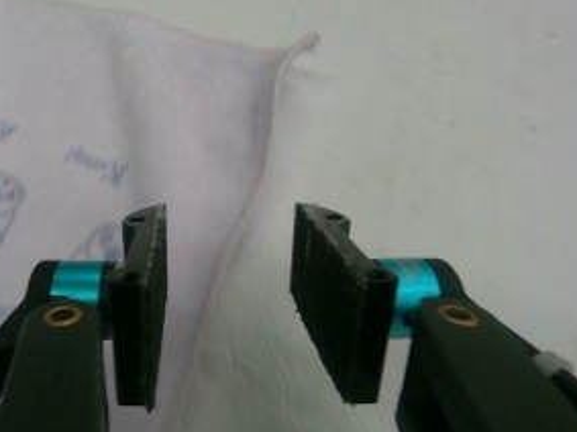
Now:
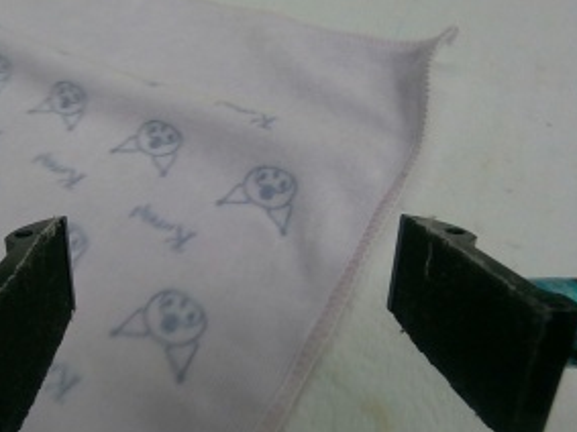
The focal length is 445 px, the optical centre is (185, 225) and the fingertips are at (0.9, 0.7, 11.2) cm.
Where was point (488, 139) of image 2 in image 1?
[388, 147]
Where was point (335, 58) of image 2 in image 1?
[199, 67]
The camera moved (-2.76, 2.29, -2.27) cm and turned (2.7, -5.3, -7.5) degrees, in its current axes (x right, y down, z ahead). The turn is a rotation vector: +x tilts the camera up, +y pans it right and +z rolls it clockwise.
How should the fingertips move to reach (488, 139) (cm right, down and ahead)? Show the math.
Same point in image 1: (388, 147)
Lens distortion: small
Corrected for the turn = (388, 147) rotated by (-2.7, 5.3, 7.5) degrees = (446, 196)
Disparity in y = 196 - 139 = 57 px
Pixels from centre = 196 - 225 = -29 px
Depth = (focal length * move down - pixels from centre * move ahead) / disparity = (445 * 2.29 - (-29) * (-2.27)) / 57 = (1019.05 - 65.83) / 57 = 953.22 / 57 = 16.7 cm
Right of the camera = (x - centre x) * depth / focal length = (488 - 185) * 16.7 / 445 = 11.4 cm
Down from the camera = (y - centre y) * depth / focal length = (139 - 225) * 16.7 / 445 = -3.2 cm
Offset = (right, down, depth) - fingertips = (11.4, -3.2, 16.7) - (0.9, 0.7, 11.2) = (10.5, -3.9, 5.5) cm
Between the fingers? no
